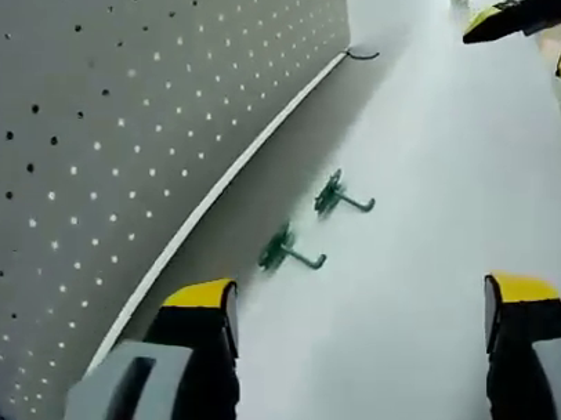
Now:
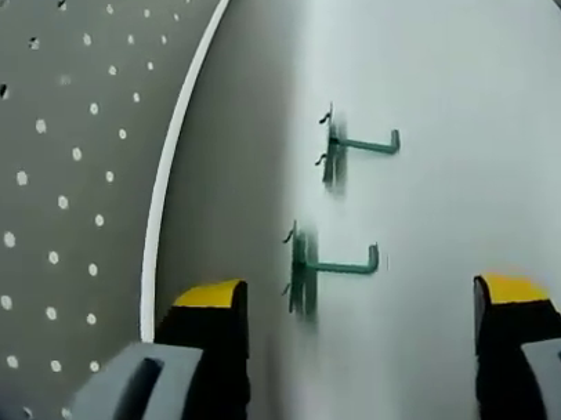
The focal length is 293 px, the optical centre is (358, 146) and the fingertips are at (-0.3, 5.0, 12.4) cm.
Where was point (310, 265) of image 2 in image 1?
[285, 248]
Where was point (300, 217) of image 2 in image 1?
[293, 223]
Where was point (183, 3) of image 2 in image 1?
[258, 81]
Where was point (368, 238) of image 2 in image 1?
[324, 249]
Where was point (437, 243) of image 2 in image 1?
[363, 271]
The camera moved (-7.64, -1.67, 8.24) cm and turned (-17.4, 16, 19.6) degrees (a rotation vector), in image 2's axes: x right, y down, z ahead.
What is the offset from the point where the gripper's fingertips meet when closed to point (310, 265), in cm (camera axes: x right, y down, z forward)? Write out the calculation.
In image 1: (285, 248)
Lens distortion: small
With the camera's turn undone = (285, 248) rotated by (17.4, -16, -19.6) degrees = (226, 194)
Parallax in x = 226 - 310 = -84 px
Pixels from centre = 226 - 358 = -132 px
Depth = (focal length * move right - pixels from centre * move ahead) / parallax = (293 * (-7.64) - (-132) * 8.24) / (-84) = (-2238.52 - (-1087.68)) / (-84) = -1150.84 / (-84) = 13.7 cm
Right of the camera ~ -2.4 cm
Down from the camera ~ 6.0 cm
Offset = (right, down, depth) - fingertips = (-2.4, 6.0, 13.7) - (-0.3, 5.0, 12.4) = (-2.1, 1.0, 1.3) cm
Between the fingers? maybe
